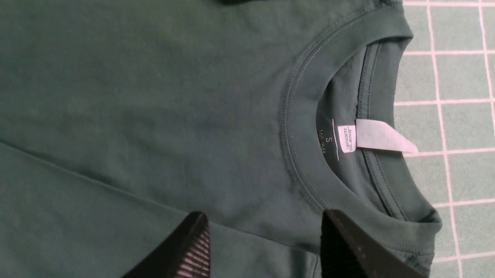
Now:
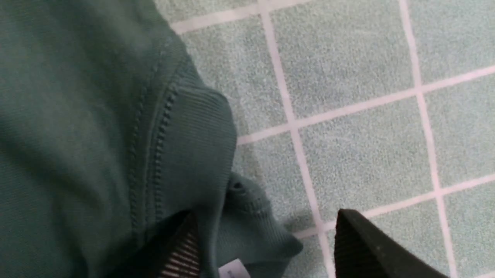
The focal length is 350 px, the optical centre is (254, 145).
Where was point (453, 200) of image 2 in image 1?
[435, 109]
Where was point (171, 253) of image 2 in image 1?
on the gripper
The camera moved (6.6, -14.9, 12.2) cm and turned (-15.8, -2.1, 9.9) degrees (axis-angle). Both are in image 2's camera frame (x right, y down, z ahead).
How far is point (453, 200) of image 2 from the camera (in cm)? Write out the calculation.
Same point in image 1: (435, 109)
Lens distortion: small
Without the rotation = (435, 109) rotated by (15.8, 2.1, -9.9) degrees = (449, -32)
Disparity in y = -32 − 200 = -232 px
Pixels from centre = -32 − 145 = -177 px
Depth = (focal length × move down − pixels from centre × move ahead) / disparity = (350 × (-14.9) − (-177) × 12.2) / (-232) = (-5215 − (-2159.4)) / (-232) = -3055.6 / (-232) = 13.2 cm
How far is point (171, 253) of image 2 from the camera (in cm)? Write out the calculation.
Same point in image 1: it moves with the camera, so can't triangulate
Estimated depth ≈ 8.9 cm
